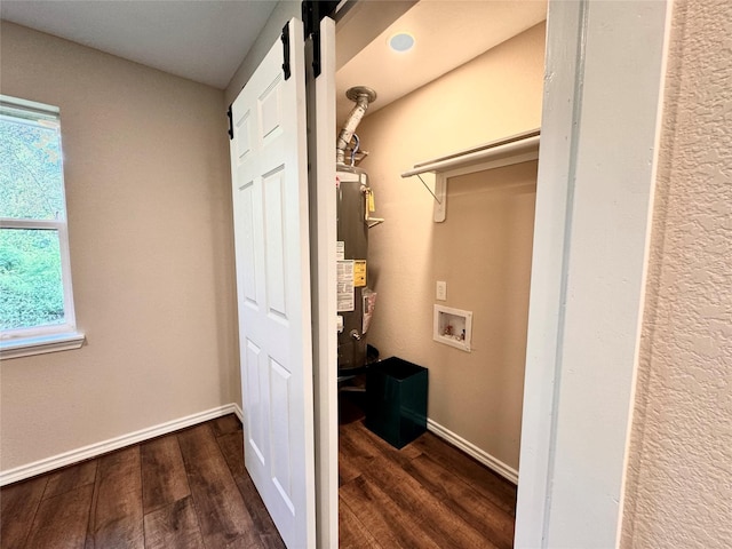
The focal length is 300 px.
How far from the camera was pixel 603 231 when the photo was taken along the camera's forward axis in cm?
40

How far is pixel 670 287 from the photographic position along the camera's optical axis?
0.37m

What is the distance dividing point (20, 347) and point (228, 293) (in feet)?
3.45

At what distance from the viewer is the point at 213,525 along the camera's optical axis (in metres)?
1.39

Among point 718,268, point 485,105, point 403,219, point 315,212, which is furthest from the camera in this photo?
point 403,219

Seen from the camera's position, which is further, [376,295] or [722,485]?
[376,295]

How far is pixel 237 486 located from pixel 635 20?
216 centimetres

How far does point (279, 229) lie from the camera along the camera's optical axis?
1.13 m

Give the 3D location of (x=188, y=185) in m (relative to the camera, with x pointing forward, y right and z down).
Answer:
(2.02, -1.19, -0.59)

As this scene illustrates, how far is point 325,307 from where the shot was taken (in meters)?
1.05

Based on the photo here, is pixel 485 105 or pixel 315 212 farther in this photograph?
pixel 485 105

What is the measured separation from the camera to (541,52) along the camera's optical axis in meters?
1.41

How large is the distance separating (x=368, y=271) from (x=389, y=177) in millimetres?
764

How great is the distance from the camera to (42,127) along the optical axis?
1648 millimetres

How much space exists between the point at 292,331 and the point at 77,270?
153 centimetres

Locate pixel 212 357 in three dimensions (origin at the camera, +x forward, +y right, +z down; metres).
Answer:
(2.20, -1.12, 0.60)

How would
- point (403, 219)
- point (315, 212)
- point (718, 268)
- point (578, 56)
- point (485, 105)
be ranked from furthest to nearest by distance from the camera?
point (403, 219) > point (485, 105) > point (315, 212) > point (578, 56) > point (718, 268)

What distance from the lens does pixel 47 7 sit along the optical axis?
1.37 m

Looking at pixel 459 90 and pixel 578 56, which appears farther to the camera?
pixel 459 90

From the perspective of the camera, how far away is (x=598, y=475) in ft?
1.37

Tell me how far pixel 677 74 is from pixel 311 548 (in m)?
1.56

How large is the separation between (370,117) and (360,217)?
988mm

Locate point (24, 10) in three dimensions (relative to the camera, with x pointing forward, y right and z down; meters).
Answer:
(1.40, -1.58, -1.22)
